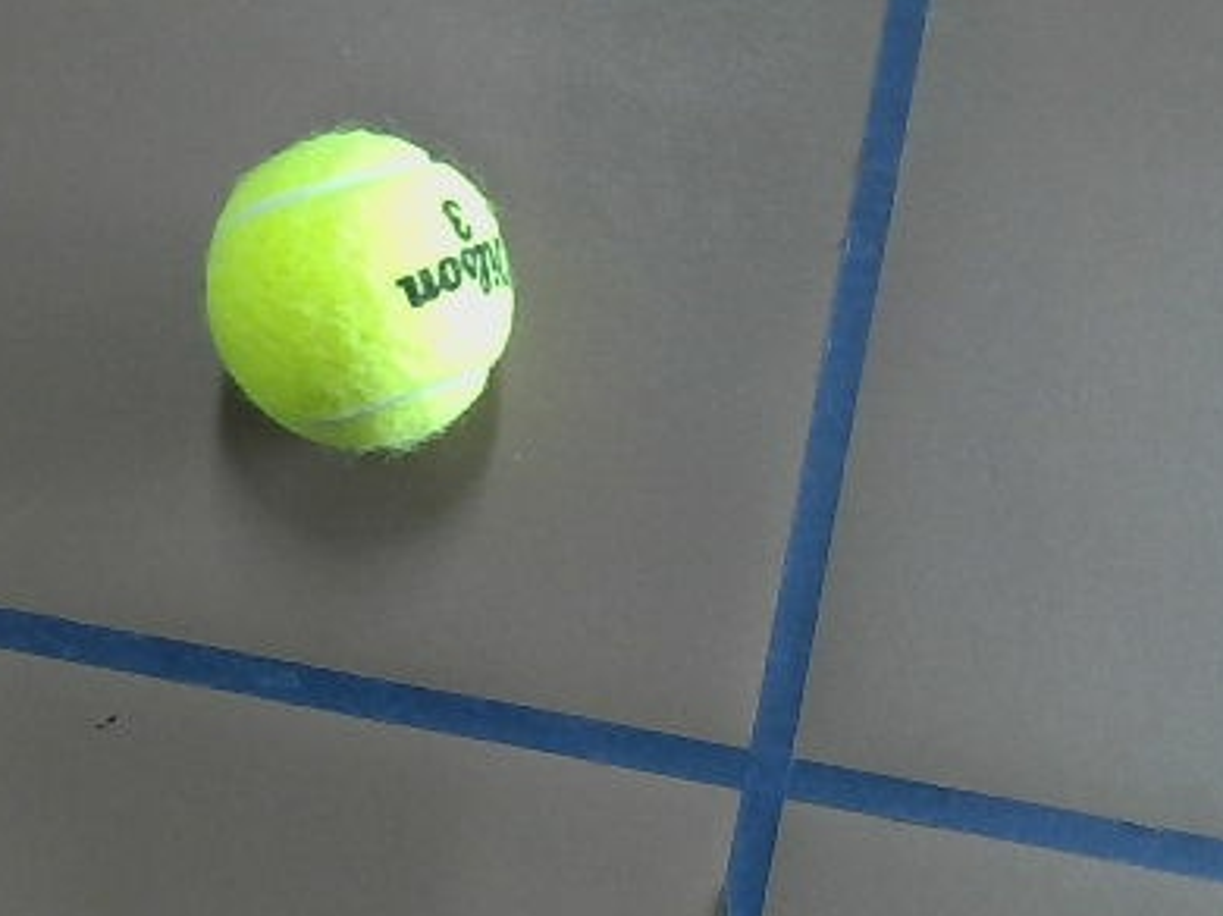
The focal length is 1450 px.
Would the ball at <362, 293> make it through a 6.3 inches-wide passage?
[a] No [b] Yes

b

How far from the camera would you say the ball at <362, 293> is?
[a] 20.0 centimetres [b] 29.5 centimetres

b

